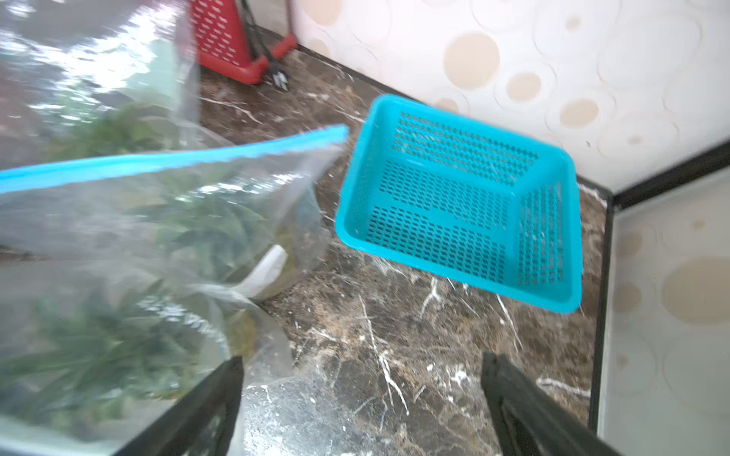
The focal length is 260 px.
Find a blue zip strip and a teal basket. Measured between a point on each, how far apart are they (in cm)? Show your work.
Blue zip strip: at (77, 173), depth ≈ 14.5 cm
Teal basket: at (460, 201), depth ≈ 50.3 cm
Difference in the image plane ≈ 35.4 cm
Depth difference = 50.3 − 14.5 = 35.8 cm
Distance = √(difference in the image plane² + depth difference²) = √(35.4² + 35.8²) = 50.3 cm
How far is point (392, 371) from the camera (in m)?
0.39
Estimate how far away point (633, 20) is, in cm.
36.0
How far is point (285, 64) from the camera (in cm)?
57.7
